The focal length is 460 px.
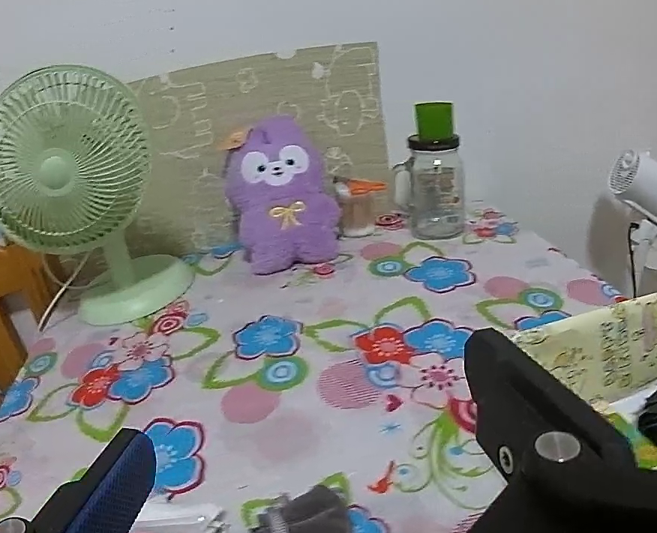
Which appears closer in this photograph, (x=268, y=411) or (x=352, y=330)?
(x=268, y=411)

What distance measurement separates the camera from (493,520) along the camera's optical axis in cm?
5.2

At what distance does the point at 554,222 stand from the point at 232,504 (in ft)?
2.630

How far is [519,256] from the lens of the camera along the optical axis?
56.2cm

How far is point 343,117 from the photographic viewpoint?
69.3cm

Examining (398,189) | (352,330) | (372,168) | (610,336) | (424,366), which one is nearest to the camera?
(610,336)

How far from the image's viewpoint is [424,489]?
27.8 cm

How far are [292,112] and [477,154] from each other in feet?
1.065

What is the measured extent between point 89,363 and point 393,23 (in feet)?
2.088

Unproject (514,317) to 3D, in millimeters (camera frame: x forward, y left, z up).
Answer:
(443, -190, -50)

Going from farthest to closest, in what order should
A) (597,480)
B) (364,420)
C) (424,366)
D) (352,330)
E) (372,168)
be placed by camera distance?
(372,168) → (352,330) → (424,366) → (364,420) → (597,480)

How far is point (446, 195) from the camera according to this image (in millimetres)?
614

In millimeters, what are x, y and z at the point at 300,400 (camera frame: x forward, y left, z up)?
(377, 24, -113)

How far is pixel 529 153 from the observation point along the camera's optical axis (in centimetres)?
77.4

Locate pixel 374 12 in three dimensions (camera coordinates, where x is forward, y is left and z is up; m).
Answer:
(0.634, -0.067, 0.394)

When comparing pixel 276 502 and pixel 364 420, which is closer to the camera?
pixel 276 502

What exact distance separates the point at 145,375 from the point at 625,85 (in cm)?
97.6

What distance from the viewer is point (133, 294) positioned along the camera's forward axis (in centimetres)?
56.6

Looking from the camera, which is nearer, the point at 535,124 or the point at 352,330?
the point at 352,330

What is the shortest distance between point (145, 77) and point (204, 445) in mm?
529

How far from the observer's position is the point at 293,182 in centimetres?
60.4

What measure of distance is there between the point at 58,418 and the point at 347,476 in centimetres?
29.5

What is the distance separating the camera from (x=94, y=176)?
43.9cm
